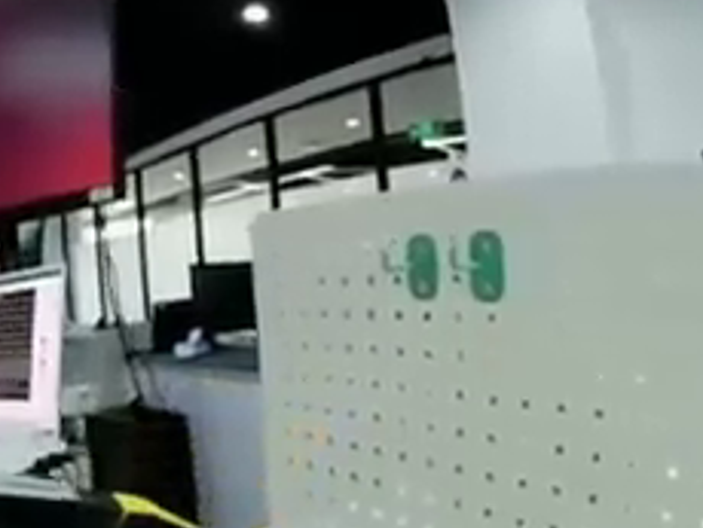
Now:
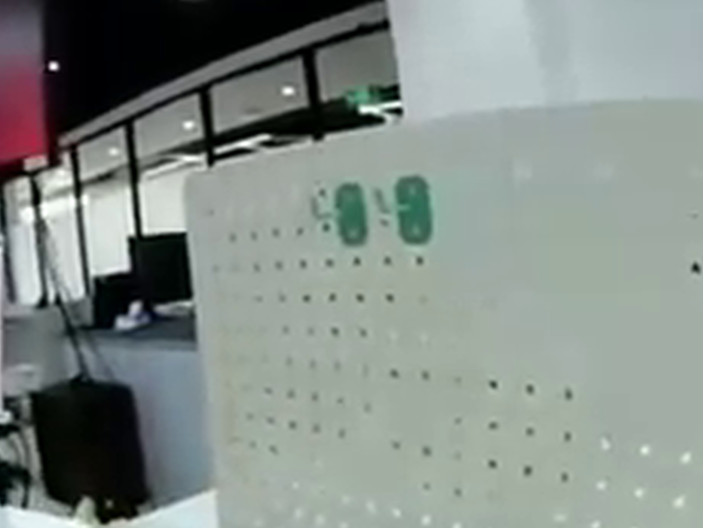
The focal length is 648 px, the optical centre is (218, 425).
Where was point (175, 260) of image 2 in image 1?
[237, 291]
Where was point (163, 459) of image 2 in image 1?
[216, 490]
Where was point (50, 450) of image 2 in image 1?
[103, 476]
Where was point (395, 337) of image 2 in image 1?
[462, 395]
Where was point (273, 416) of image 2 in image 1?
[334, 466]
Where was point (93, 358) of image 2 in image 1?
[149, 383]
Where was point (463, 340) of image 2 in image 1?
[530, 402]
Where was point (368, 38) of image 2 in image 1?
[432, 71]
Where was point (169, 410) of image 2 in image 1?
[224, 442]
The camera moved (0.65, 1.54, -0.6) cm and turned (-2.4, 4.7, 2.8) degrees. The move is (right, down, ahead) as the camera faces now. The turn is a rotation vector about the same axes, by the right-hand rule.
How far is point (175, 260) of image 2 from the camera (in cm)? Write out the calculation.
In image 1: (237, 291)
Lens distortion: small
With the camera's turn undone = (237, 291) rotated by (2.4, -4.7, -2.8) degrees = (176, 263)
Parallax in y = 263 - 260 = 3 px, too small to triangulate
Estimated depth: about 302.8 cm
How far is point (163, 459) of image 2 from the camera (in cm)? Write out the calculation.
In image 1: (216, 490)
Lens distortion: small
With the camera's turn undone = (216, 490) rotated by (2.4, -4.7, -2.8) degrees = (165, 464)
Parallax in y = 464 - 459 = 5 px, too small to triangulate
Estimated depth: about 266.4 cm
